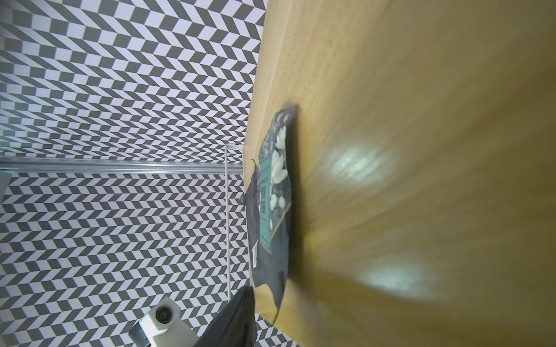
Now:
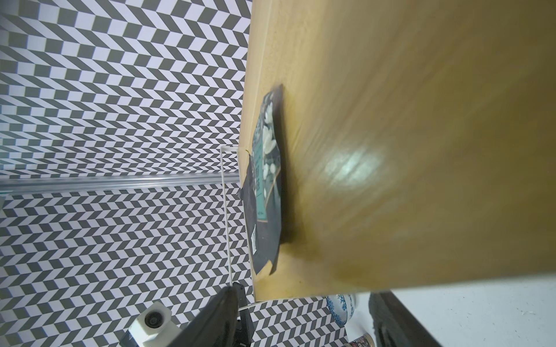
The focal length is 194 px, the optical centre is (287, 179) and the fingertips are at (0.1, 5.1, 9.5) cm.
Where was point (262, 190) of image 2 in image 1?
[267, 218]
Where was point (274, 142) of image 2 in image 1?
[284, 173]
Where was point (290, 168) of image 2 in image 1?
[302, 204]
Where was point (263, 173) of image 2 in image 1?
[271, 203]
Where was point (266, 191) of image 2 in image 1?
[272, 223]
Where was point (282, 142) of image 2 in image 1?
[294, 171]
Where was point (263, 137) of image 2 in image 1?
[272, 160]
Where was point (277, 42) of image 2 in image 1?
[296, 53]
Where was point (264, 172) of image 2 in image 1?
[272, 202]
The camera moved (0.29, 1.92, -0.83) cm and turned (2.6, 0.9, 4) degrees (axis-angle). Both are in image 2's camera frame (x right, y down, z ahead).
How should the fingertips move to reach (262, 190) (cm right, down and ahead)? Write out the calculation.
Match in image 1: (267, 218)
Lens distortion: small
With the camera's turn undone = (267, 218) rotated by (-2.6, -0.9, -4) degrees = (267, 229)
Disparity in y = 229 - 190 = 39 px
Pixels from centre = 229 - 179 = 50 px
Depth = (focal length * move down - pixels from centre * move ahead) / disparity = (194 * 1.92 - 50 * (-0.83)) / 39 = (372.48 - (-41.5)) / 39 = 413.98 / 39 = 10.6 cm
Right of the camera = (x - centre x) * depth / focal length = (262 - 287) * 10.6 / 194 = -1.4 cm
Down from the camera = (y - centre y) * depth / focal length = (190 - 179) * 10.6 / 194 = 0.6 cm
Offset = (right, down, depth) - fingertips = (-1.4, 0.6, 10.6) - (0.1, 5.1, 9.5) = (-1.5, -4.5, 1.1) cm
Between the fingers? no
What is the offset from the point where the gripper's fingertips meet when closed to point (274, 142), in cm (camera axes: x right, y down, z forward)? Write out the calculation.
Match in image 1: (284, 173)
Lens distortion: small
With the camera's turn undone = (284, 173) rotated by (-2.6, -0.9, -4) degrees = (281, 182)
Disparity in y = 182 - 142 = 40 px
Pixels from centre = 182 - 179 = 3 px
Depth = (focal length * move down - pixels from centre * move ahead) / disparity = (194 * 1.92 - 3 * (-0.83)) / 40 = (372.48 - (-2.49)) / 40 = 374.97 / 40 = 9.4 cm
Right of the camera = (x - centre x) * depth / focal length = (274 - 287) * 9.4 / 194 = -0.6 cm
Down from the camera = (y - centre y) * depth / focal length = (142 - 179) * 9.4 / 194 = -1.8 cm
Offset = (right, down, depth) - fingertips = (-0.6, -1.8, 9.4) - (0.1, 5.1, 9.5) = (-0.7, -6.9, -0.1) cm
Between the fingers? no
